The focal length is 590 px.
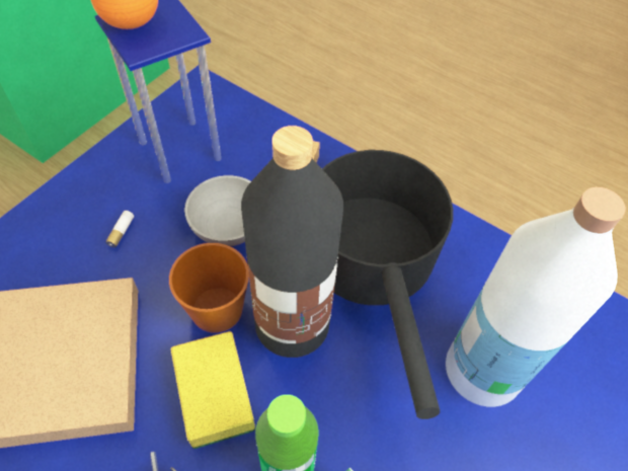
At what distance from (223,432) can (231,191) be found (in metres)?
0.315

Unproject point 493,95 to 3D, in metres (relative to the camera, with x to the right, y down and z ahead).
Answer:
(0.592, -0.460, 1.931)

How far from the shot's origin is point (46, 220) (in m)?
0.767

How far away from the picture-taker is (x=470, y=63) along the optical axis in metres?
2.019

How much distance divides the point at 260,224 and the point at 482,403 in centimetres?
34.0

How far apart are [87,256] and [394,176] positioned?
402mm

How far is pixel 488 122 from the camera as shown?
1862mm

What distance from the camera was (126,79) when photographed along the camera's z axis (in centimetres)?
74.8

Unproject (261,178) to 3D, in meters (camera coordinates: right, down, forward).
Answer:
(-0.042, -0.046, 0.471)

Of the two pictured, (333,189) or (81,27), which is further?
(81,27)

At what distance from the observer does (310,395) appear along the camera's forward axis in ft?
2.123

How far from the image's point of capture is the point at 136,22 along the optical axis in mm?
641

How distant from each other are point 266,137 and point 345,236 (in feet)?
0.684

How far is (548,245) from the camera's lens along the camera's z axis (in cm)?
44.6

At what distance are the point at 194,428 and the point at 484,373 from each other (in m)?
0.295

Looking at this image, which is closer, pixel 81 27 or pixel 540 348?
pixel 540 348

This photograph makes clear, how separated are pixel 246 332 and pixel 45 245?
0.943ft

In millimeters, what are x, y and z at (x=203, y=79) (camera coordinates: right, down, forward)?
(-134, -189, 711)

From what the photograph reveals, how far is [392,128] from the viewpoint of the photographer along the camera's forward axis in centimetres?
183.4

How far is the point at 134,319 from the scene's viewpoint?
675 millimetres
